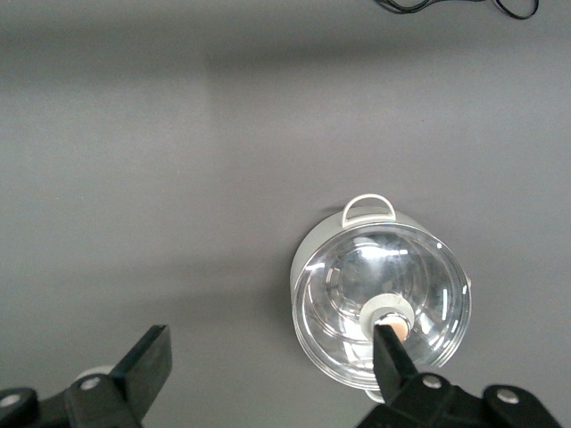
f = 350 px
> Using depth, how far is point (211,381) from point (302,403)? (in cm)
About 17 cm, straight-line.
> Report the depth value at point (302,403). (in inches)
Around 25 in.
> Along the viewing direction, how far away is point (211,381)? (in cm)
It's roughly 63 cm from the lens.
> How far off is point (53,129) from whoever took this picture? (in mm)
558 mm.
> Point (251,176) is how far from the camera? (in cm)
It's roughly 57 cm from the lens.
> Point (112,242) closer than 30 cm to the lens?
no
